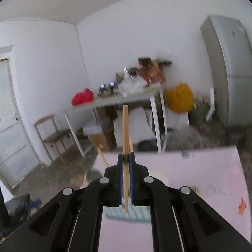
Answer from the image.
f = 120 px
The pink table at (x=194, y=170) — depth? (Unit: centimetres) 37.9 cm
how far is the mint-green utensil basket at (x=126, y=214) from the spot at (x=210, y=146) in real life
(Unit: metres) 1.295 m
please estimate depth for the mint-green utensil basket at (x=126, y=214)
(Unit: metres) 0.247 m
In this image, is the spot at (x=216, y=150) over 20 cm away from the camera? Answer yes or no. yes
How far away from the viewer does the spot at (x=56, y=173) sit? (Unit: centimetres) 130.5 cm
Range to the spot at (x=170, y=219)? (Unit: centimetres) 4.4 cm
